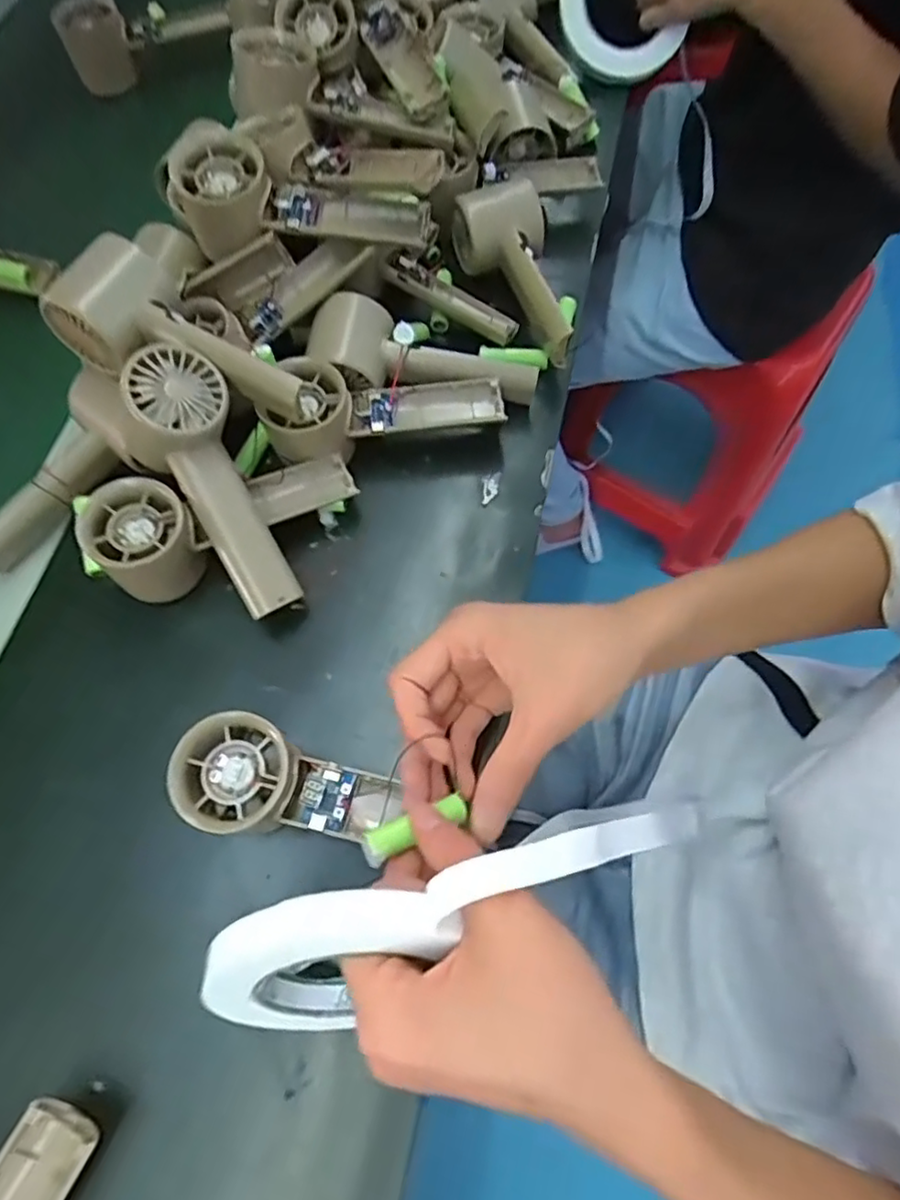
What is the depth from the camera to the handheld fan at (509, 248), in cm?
46.7
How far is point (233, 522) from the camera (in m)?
0.37
